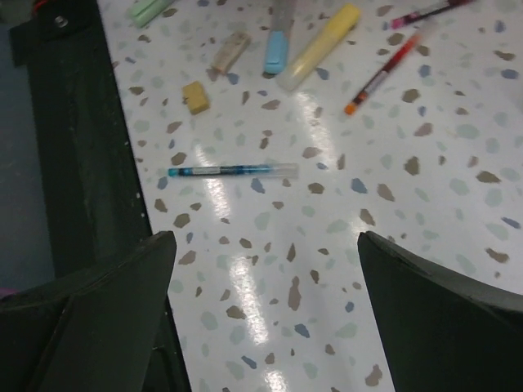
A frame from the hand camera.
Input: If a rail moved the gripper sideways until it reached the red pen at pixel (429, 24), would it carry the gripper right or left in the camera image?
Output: right
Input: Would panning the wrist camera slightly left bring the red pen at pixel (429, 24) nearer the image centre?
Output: no
